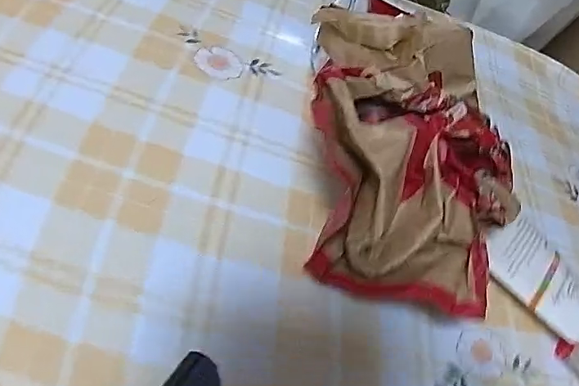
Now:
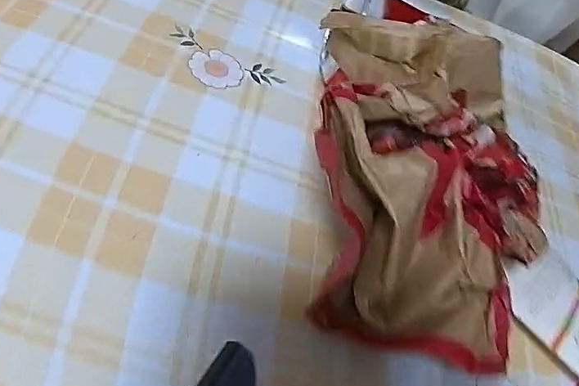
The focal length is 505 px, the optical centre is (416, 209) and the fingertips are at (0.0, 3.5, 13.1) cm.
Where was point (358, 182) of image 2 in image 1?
[348, 149]
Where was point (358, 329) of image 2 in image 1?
[350, 278]
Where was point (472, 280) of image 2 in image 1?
[450, 234]
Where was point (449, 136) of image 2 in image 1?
[427, 111]
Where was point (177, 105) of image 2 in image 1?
[186, 93]
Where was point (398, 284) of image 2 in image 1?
[385, 236]
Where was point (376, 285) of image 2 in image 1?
[365, 236]
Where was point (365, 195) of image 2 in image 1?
[355, 160]
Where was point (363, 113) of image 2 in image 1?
[351, 91]
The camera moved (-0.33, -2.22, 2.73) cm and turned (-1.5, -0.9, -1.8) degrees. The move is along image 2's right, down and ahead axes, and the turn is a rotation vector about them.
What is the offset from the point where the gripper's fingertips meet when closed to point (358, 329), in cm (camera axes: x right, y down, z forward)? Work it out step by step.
Match in image 1: (350, 278)
Lens distortion: small
With the camera's turn undone = (350, 278) rotated by (1.5, 0.9, 1.8) degrees = (356, 262)
Parallax in y = 262 - 329 = -67 px
Pixels from centre = 262 - 209 = 53 px
Depth = (focal length * move down - pixels from centre * move ahead) / parallax = (505 * (-2.22) - 53 * 2.73) / (-67) = (-1121.1 - 144.69) / (-67) = -1265.79 / (-67) = 18.9 cm
Right of the camera = (x - centre x) * depth / focal length = (358 - 416) * 18.9 / 505 = -2.2 cm
Down from the camera = (y - centre y) * depth / focal length = (329 - 209) * 18.9 / 505 = 4.5 cm
From the fingertips = (right, down, depth) - fingertips = (-2.2, 4.5, 18.9) - (0.0, 3.5, 13.1) = (-2.2, 1.0, 5.8) cm
Is that point where the fingertips would close? no
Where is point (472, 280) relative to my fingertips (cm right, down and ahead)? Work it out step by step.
Match in image 1: (450, 234)
Lens distortion: small
With the camera's turn undone = (450, 234) rotated by (1.5, 0.9, 1.8) degrees = (457, 222)
Parallax in y = 222 - 280 = -58 px
Pixels from centre = 222 - 209 = 13 px
Depth = (focal length * move down - pixels from centre * move ahead) / parallax = (505 * (-2.22) - 13 * 2.73) / (-58) = (-1121.1 - 35.49) / (-58) = -1156.59 / (-58) = 19.9 cm
Right of the camera = (x - centre x) * depth / focal length = (472 - 416) * 19.9 / 505 = 2.2 cm
Down from the camera = (y - centre y) * depth / focal length = (280 - 209) * 19.9 / 505 = 2.8 cm
From the fingertips = (right, down, depth) - fingertips = (2.2, 2.8, 19.9) - (0.0, 3.5, 13.1) = (2.2, -0.7, 6.8) cm
Is that point where the fingertips would close? no
